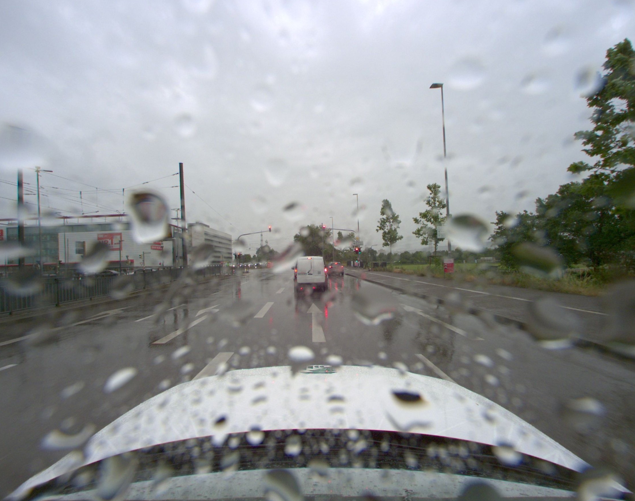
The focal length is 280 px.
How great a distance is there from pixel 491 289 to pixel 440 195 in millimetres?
12955

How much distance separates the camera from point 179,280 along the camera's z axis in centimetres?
1792

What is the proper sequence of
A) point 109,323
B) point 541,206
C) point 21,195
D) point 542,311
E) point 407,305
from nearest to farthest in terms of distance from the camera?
point 542,311 < point 407,305 < point 109,323 < point 21,195 < point 541,206

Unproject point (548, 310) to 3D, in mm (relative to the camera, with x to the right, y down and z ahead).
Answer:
(5703, 1481, 7010)

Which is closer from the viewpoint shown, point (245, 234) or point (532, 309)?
point (532, 309)

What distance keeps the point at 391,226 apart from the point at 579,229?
34570 millimetres

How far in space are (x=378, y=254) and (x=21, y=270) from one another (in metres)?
36.0

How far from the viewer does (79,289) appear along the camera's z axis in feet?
32.2

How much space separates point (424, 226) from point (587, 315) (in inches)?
661

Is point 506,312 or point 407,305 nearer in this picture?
point 506,312

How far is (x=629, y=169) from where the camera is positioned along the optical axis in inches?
332

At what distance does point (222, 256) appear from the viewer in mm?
62167

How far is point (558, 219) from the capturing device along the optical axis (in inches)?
1447

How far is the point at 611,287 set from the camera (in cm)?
863

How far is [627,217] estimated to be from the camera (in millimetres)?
28031

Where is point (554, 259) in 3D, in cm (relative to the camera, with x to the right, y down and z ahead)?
(3752, 142, 4521)

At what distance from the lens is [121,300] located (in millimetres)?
11170

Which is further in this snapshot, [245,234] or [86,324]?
[245,234]

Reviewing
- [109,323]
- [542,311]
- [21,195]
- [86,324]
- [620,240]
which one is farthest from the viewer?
[620,240]

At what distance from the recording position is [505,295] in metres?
9.73

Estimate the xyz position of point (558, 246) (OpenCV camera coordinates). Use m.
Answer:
(33.12, -0.56, 39.31)

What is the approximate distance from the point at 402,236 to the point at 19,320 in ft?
101

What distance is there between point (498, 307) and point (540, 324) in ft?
6.04
